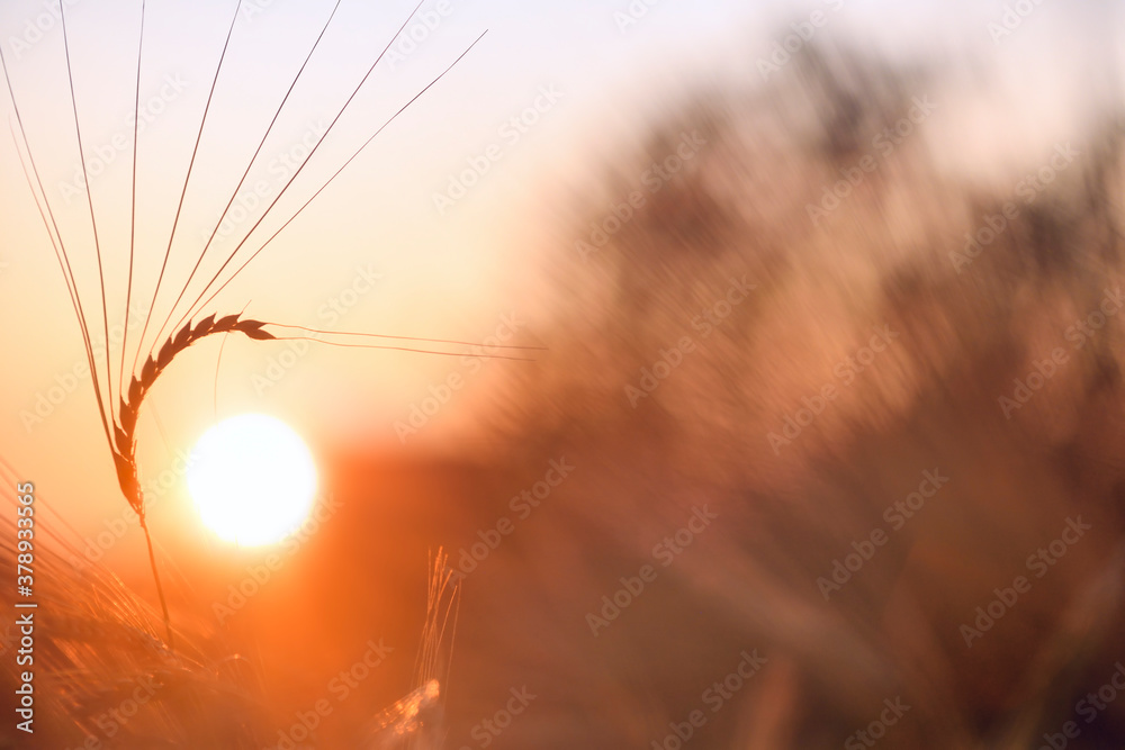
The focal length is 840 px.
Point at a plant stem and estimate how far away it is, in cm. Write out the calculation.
Position in the image: (158, 583)
Opposite edges: (142, 509), (173, 651)
Size in pixels = √((173 − 142)² + (651 − 509)²) = 145 px
Physical size ≈ 4.6 cm
Distance = focal length × physical size / size in pixels = 840 × 4.6 / 145 = 26.6 cm
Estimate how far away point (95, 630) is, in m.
0.279
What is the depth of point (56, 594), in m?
0.284
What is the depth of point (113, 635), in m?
0.280
